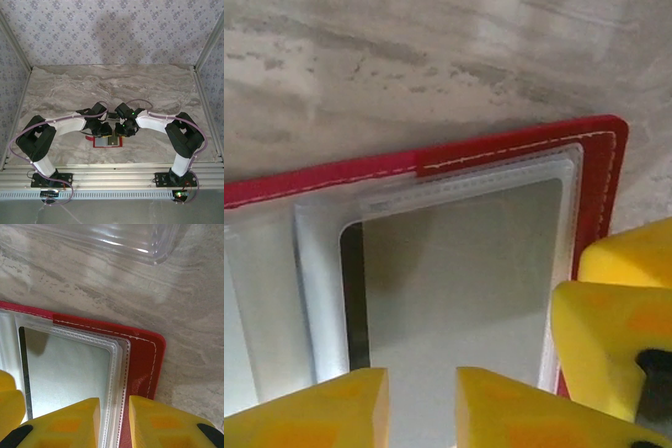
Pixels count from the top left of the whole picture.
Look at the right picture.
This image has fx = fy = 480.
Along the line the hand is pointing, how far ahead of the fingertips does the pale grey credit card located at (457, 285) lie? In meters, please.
roughly 0.022m
